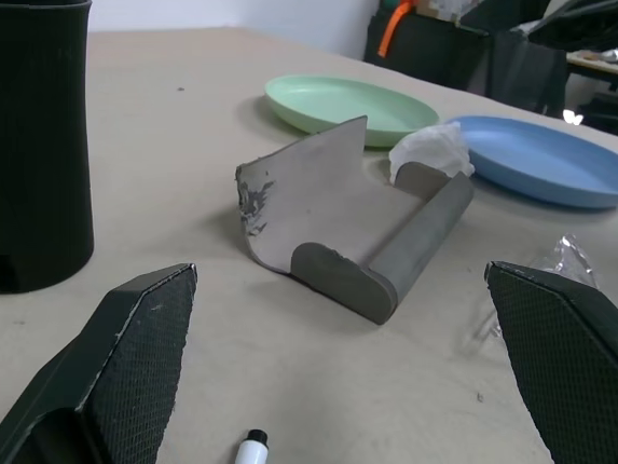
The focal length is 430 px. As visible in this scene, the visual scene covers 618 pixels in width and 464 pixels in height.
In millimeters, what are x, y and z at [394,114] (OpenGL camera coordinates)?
(97, 134, -490)

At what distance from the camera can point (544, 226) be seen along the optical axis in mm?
318

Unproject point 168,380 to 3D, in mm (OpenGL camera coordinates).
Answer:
(-28, -29, -82)

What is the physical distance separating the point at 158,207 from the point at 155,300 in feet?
0.641

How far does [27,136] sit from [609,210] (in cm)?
41.6

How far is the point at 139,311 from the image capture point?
0.071 m

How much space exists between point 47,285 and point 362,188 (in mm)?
212

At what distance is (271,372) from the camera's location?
170 millimetres

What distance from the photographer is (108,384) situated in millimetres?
60

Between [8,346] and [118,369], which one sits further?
[8,346]

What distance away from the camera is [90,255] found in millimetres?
207

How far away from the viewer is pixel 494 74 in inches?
46.92

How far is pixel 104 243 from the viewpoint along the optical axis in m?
0.224

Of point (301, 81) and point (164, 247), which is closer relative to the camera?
point (164, 247)

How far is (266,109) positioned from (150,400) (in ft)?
1.373

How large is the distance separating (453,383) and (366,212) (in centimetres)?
13.6

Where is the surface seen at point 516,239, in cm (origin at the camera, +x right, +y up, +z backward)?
(14.4, -0.5, -29.5)

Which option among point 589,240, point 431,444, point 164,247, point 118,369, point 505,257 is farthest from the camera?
point 589,240

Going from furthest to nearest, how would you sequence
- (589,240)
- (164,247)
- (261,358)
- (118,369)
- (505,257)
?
(589,240) > (505,257) > (164,247) > (261,358) > (118,369)

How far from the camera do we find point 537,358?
0.080m

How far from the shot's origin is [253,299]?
205 mm

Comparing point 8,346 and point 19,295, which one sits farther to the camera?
point 19,295

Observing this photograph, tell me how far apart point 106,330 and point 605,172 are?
1.617ft
